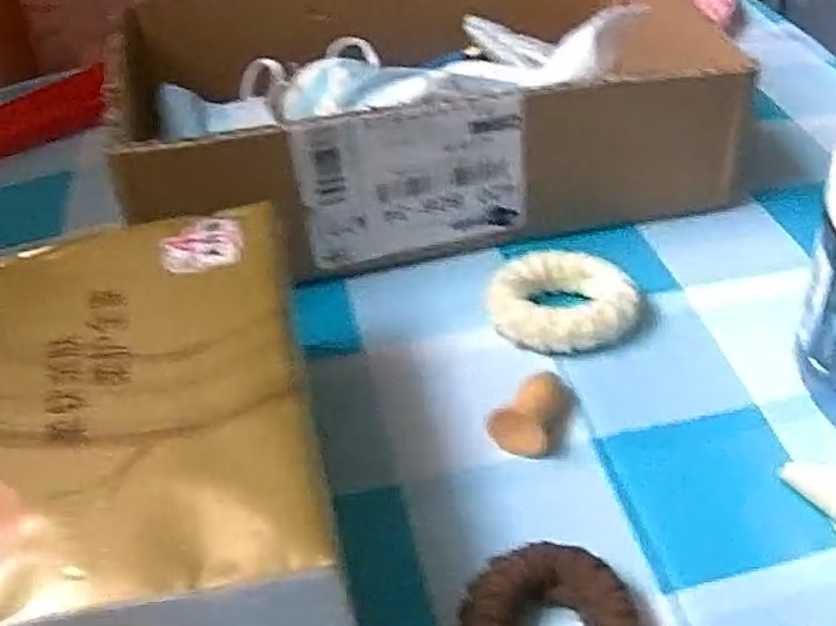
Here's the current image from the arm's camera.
Question: Should I advise someone starting from the gold tissue pack to search to the right in the image for the brown scrunchie near (545,572)?
Answer: Yes.

Question: Suppose a calibration error shifted a marker from the cream scrunchie near (552,330) to the gold tissue pack. In which direction is the shift, left or right?
Answer: Left.

